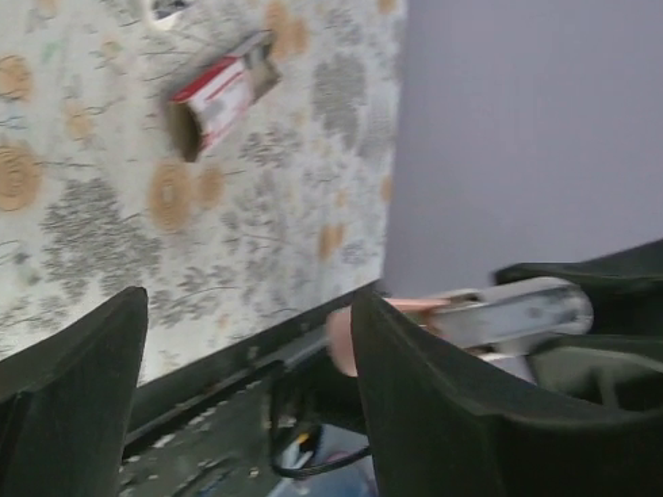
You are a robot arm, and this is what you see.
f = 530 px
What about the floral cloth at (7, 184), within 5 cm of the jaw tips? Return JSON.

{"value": false}

